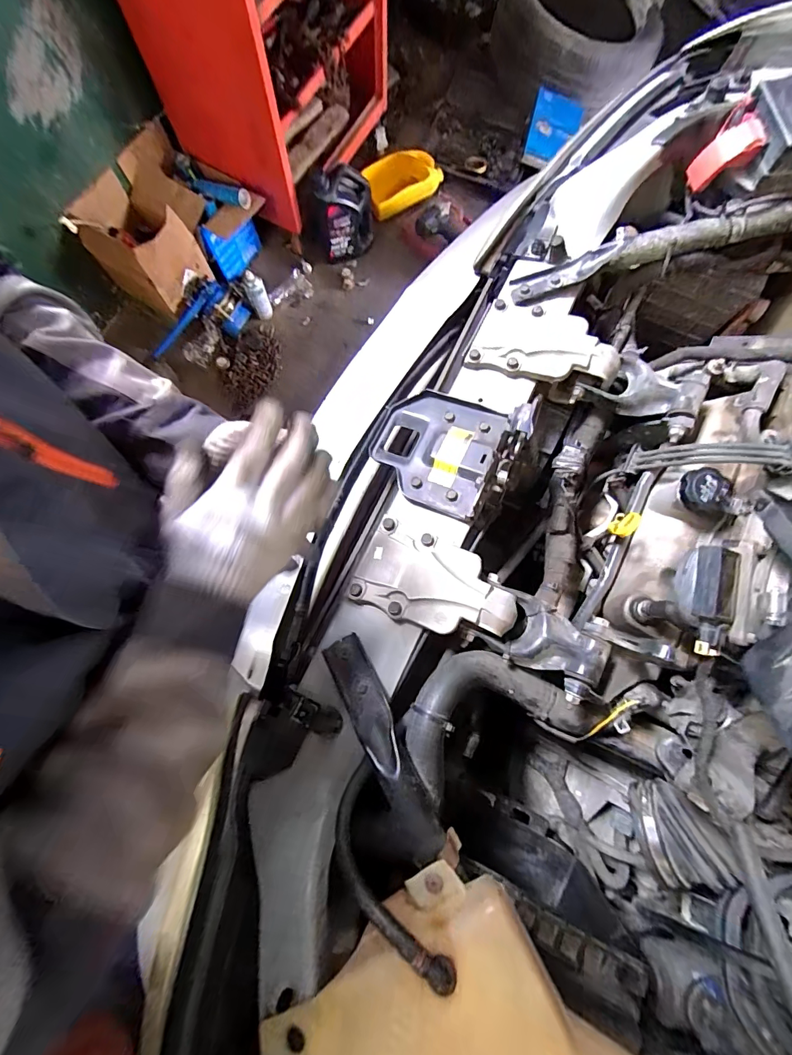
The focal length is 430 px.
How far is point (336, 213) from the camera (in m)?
1.470
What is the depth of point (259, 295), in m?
1.507
